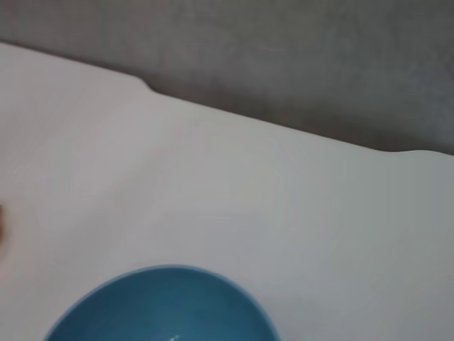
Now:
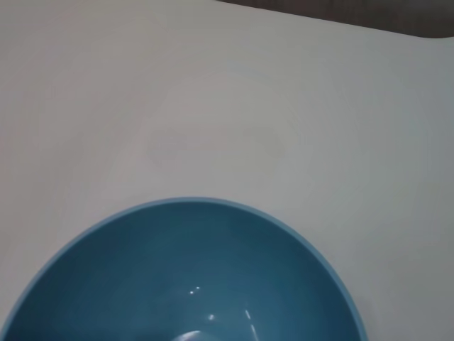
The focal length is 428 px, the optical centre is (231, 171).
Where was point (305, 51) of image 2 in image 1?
[283, 154]
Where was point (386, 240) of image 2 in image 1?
[330, 310]
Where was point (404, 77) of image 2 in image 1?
[358, 181]
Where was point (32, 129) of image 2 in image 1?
[60, 204]
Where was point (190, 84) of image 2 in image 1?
[189, 175]
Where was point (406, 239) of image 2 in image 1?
[346, 310]
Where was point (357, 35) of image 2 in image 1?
[325, 144]
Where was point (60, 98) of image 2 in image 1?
[85, 180]
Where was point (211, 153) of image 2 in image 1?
[200, 231]
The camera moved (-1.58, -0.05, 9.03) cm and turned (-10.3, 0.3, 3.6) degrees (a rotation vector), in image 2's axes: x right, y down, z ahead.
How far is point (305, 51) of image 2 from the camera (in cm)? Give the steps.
In image 1: (283, 154)
Lens distortion: small
With the camera's turn undone = (283, 154) rotated by (10.3, -0.3, -3.6) degrees = (278, 72)
Parallax in x = 278 − 305 = -27 px
Pixels from centre = 278 − 231 = 47 px
Depth = (focal length × move right − pixels from centre × move ahead) ÷ parallax = (428 × (-1.58) − 47 × 9.03) ÷ (-27) = (-676.24 − 424.41) ÷ (-27) = -1100.65 ÷ (-27) = 40.8 cm
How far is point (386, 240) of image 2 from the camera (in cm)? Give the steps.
In image 1: (330, 310)
Lens distortion: small
With the camera's turn undone = (330, 310) rotated by (10.3, -0.3, -3.6) degrees = (330, 223)
Parallax in x = 330 − 386 = -56 px
Pixels from centre = 330 − 231 = 99 px
Depth = (focal length × move right − pixels from centre × move ahead) ÷ parallax = (428 × (-1.58) − 99 × 9.03) ÷ (-56) = (-676.24 − 893.97) ÷ (-56) = -1570.21 ÷ (-56) = 28.0 cm
